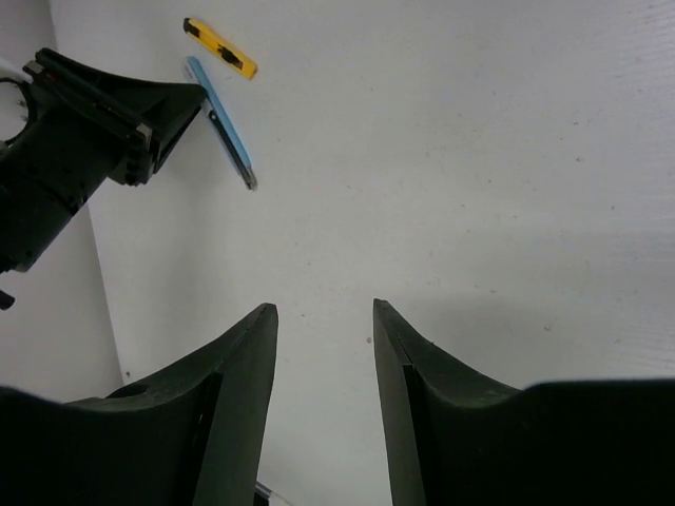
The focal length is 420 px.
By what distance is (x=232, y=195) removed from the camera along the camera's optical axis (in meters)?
0.390

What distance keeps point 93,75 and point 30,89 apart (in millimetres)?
42

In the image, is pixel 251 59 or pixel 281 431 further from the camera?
pixel 281 431

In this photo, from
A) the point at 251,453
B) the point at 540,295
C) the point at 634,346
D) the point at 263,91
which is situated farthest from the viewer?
the point at 263,91

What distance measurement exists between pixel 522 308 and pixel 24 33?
2.510 ft

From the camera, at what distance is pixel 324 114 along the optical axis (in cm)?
29.9

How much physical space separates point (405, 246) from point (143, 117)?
0.216 meters

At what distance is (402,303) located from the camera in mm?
288

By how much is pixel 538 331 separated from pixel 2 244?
32.2 cm

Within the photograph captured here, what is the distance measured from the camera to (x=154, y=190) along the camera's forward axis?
48.7cm

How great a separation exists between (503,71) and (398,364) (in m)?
0.189

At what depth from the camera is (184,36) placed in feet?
1.276

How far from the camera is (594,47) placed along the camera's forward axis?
0.618 feet

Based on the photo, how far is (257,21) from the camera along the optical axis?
32.3 cm

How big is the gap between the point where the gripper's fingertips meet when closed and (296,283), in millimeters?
208

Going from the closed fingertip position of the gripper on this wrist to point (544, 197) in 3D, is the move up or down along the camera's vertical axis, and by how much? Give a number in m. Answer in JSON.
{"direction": "up", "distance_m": 0.050}

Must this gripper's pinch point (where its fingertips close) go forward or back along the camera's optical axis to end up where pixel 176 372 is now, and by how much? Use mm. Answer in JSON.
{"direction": "back", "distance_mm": 64}

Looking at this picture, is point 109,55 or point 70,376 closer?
point 109,55

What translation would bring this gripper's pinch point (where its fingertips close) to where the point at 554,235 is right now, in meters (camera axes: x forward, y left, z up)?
(0.067, -0.117, 0.030)

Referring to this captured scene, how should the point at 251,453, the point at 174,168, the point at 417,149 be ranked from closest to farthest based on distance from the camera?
the point at 251,453, the point at 417,149, the point at 174,168

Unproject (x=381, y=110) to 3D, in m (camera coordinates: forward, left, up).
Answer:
(0.268, -0.027, 0.094)

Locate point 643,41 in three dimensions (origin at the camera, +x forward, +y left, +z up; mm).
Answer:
(177, -131, 92)

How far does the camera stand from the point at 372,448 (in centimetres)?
33.5

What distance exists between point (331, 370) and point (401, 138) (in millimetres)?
196

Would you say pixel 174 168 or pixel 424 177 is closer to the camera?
pixel 424 177

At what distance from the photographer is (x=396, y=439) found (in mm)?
85

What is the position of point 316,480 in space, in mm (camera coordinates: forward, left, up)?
(394, 21, -213)
